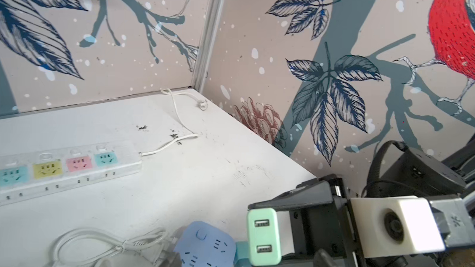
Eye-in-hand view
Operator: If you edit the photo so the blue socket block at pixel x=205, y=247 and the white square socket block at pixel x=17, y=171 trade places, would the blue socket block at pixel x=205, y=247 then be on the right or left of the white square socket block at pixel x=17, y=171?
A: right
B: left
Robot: B
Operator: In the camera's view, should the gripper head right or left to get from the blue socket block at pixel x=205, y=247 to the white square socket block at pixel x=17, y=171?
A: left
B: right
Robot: A
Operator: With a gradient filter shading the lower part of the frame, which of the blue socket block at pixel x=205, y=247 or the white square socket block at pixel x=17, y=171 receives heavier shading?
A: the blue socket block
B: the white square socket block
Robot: A
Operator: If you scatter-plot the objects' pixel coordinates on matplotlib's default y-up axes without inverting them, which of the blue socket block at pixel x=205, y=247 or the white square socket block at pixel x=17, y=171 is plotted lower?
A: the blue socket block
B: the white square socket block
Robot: B
